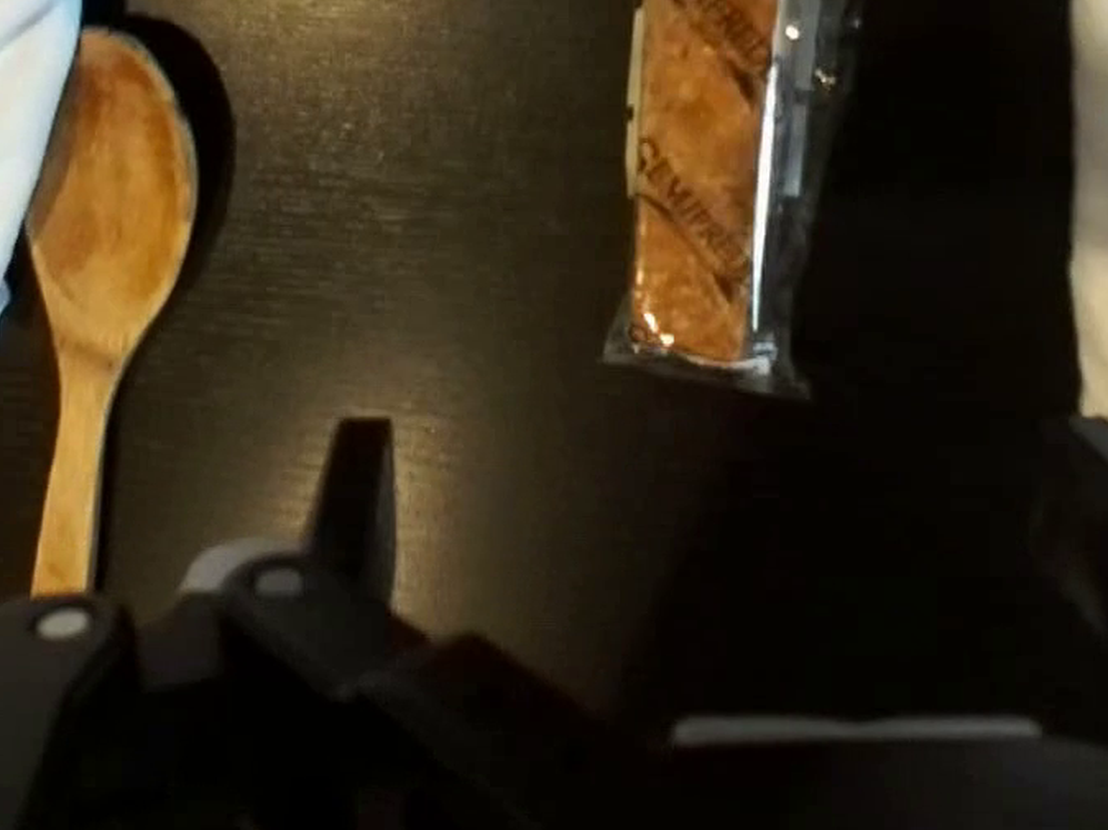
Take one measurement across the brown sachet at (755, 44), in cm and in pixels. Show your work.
True size ≈ 4.6 cm
Endpoints: (632, 35), (855, 53)
Size in the image = √((855 − 632)² + (53 − 35)²) = 224 px
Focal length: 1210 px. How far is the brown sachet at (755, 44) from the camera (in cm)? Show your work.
Depth = focal length × true size ÷ size in the image = 1210 × 4.6 ÷ 224 = 24.8 cm
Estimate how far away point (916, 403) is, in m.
0.27
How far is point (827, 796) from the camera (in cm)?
8.8
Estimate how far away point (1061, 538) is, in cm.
15.6
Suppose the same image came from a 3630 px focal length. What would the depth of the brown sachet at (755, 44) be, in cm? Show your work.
Depth = focal length × true size ÷ size in the image = 3630 × 4.6 ÷ 224 = 74.5 cm
